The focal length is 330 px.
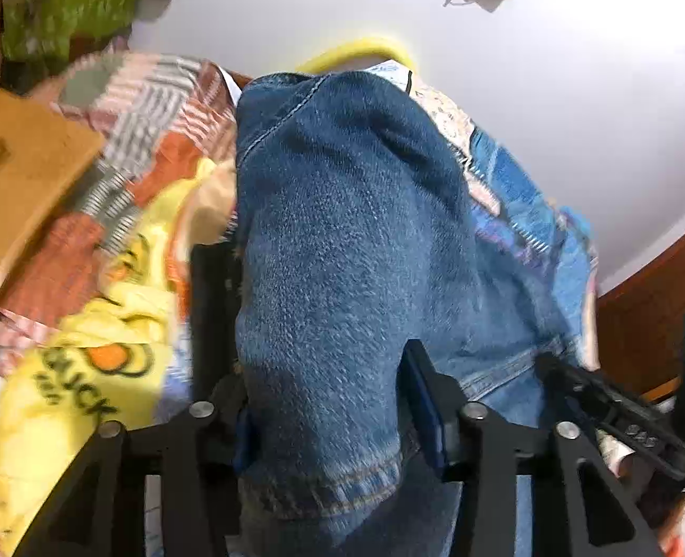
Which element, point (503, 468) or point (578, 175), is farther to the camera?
point (578, 175)

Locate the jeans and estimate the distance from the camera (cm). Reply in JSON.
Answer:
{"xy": [348, 255], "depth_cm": 9.8}

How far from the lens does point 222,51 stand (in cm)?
94.5

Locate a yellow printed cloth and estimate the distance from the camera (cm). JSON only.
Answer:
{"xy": [89, 360], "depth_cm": 16.5}

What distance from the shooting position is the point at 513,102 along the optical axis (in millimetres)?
1002

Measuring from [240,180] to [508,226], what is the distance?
472mm

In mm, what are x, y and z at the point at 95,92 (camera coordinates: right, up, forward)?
(-484, 360, 412)

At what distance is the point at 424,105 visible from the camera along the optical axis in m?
0.405

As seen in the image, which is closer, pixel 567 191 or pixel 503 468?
pixel 503 468

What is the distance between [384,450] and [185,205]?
339mm

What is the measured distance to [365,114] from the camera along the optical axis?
0.118 meters

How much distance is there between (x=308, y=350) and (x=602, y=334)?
2.421 m

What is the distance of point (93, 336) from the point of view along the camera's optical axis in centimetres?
18.3

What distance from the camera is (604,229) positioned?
1430 mm

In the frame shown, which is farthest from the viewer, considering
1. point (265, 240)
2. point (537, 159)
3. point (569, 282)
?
point (537, 159)

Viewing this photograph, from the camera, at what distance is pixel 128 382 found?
0.174 m

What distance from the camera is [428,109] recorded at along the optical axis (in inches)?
16.13

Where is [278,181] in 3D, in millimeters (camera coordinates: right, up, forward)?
(-23, 36, 114)

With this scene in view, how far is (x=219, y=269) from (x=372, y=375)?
0.546 feet
